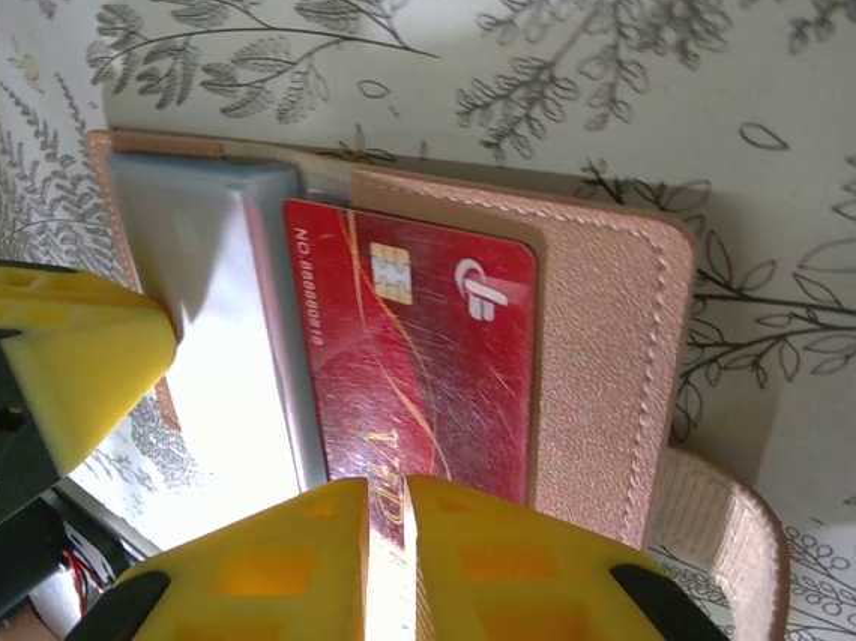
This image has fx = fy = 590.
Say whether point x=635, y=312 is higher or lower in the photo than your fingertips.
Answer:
higher
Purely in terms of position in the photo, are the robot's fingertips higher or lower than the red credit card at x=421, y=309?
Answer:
lower
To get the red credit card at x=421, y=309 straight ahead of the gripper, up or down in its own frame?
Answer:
up
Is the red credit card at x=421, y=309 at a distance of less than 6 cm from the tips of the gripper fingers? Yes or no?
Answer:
yes
